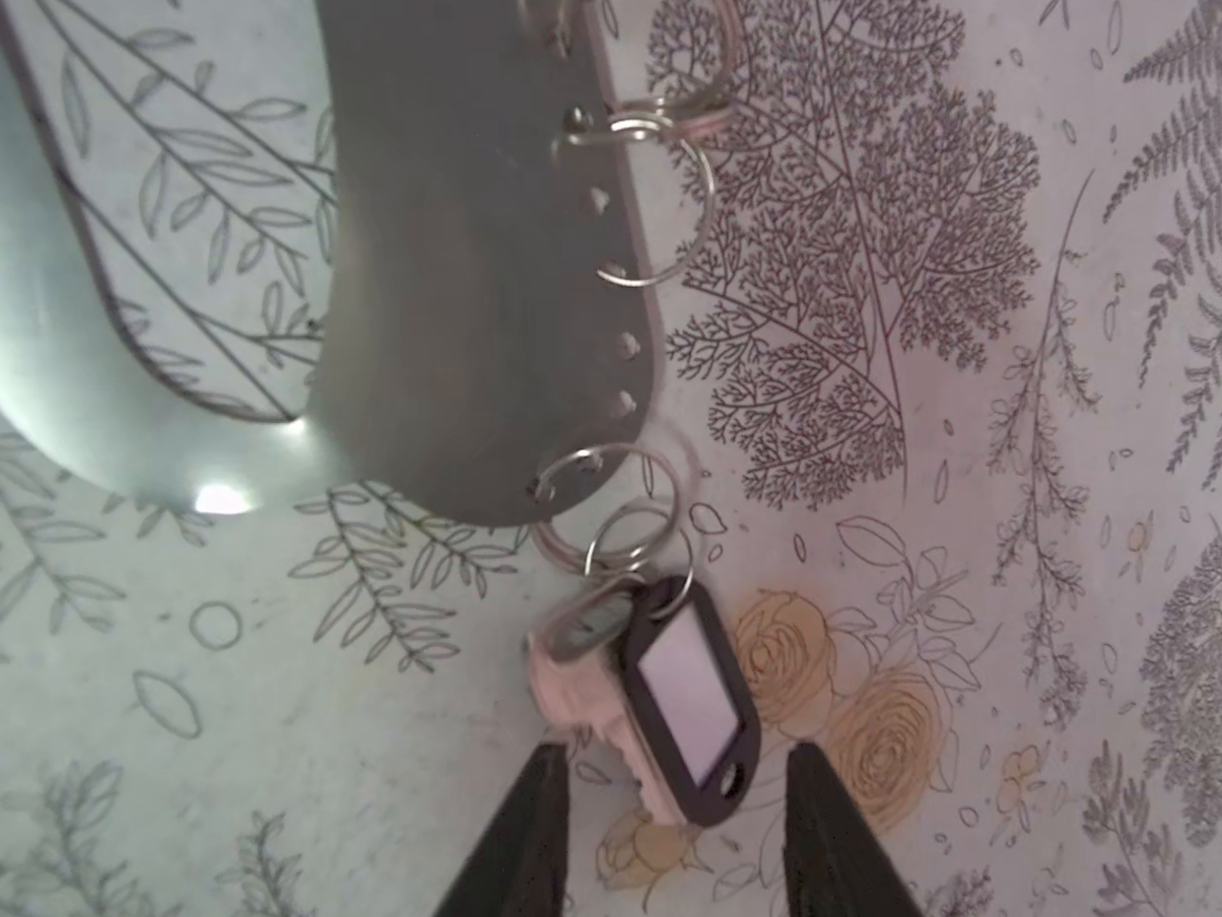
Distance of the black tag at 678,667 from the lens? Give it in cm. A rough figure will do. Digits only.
12
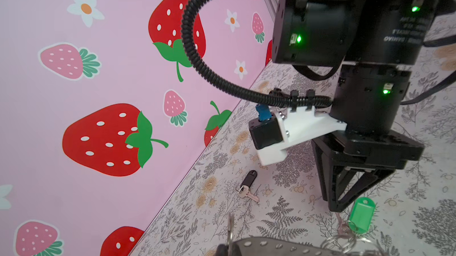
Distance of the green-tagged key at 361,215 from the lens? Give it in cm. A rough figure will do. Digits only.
25
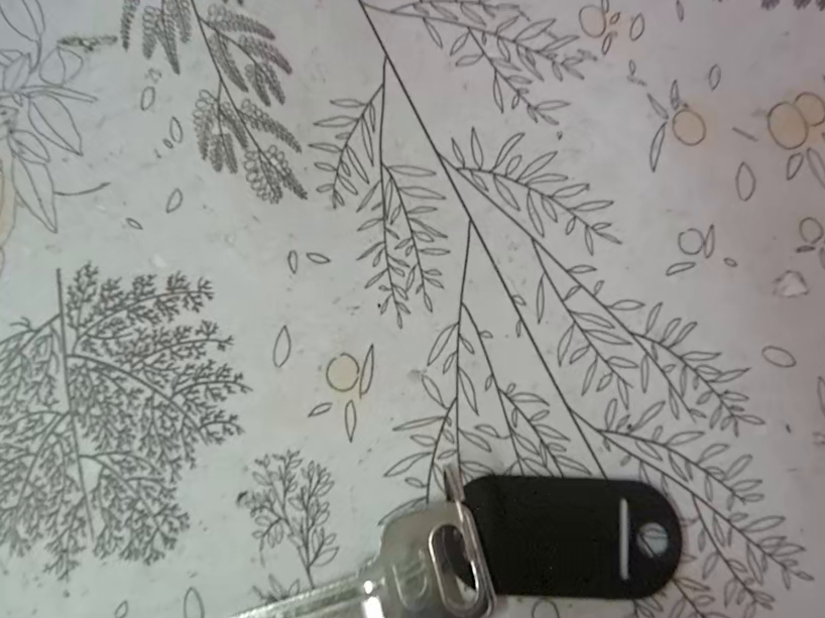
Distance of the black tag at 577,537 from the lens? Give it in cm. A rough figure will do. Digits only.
14
